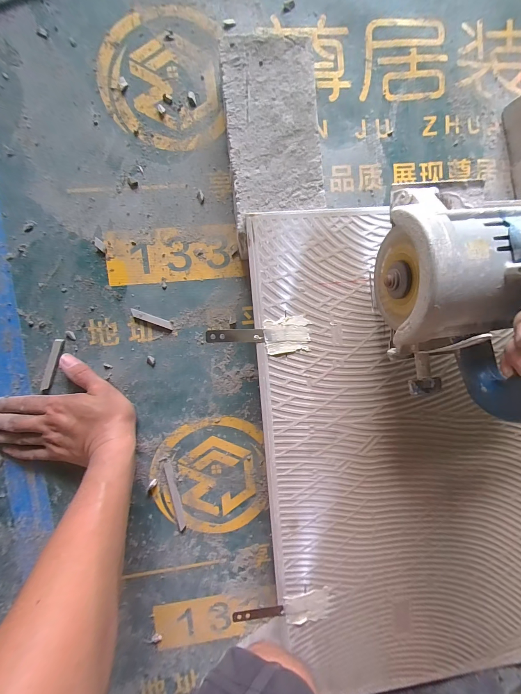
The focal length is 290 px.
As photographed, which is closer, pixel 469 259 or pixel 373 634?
pixel 469 259

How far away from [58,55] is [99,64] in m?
0.04

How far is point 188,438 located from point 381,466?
241 mm

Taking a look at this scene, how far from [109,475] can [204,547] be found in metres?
0.19

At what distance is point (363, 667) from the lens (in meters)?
0.37

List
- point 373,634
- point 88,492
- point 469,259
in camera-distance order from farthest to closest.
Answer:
1. point 373,634
2. point 88,492
3. point 469,259

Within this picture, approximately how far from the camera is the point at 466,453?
0.36m

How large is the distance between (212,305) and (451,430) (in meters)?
0.33

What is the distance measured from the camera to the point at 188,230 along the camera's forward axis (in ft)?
1.18

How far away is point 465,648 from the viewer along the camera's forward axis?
0.38 metres

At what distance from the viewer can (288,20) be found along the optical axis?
1.159 ft

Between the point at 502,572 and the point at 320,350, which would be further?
the point at 502,572

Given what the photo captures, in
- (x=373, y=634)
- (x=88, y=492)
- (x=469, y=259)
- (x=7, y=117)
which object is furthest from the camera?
(x=373, y=634)

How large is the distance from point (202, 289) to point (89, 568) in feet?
0.94

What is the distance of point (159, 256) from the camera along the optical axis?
36.0cm

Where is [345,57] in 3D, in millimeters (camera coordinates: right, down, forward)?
(106, -360, 362)

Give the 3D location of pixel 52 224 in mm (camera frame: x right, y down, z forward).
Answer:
(-247, -146, 346)

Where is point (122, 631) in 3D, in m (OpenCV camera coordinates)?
(-0.180, 0.372, 0.380)

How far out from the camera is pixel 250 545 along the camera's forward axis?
397mm

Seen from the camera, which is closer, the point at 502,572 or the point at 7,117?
the point at 7,117

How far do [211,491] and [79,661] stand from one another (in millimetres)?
210

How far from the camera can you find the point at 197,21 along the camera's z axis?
13.43 inches

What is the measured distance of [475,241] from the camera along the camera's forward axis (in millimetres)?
216
